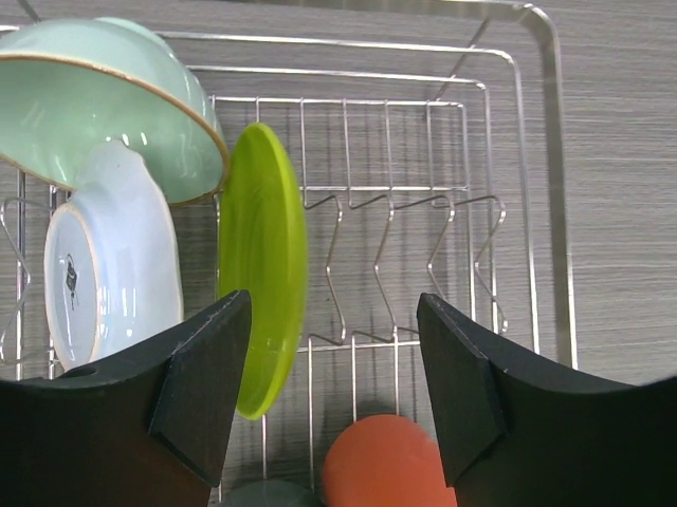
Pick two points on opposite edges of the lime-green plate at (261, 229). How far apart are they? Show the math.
Physical span ~ 12.8 cm
Opposite edges: (263, 124), (263, 414)
Span in pixels = 414 - 124 = 290 px
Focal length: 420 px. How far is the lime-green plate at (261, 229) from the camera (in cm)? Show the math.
Depth = focal length * physical span / span in pixels = 420 * 12.8 / 290 = 18.5 cm
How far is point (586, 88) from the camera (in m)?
0.344
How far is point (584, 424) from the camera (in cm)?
5.0
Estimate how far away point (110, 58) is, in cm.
16.1
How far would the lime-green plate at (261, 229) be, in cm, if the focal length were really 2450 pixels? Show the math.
Depth = focal length * physical span / span in pixels = 2450 * 12.8 / 290 = 108.1 cm
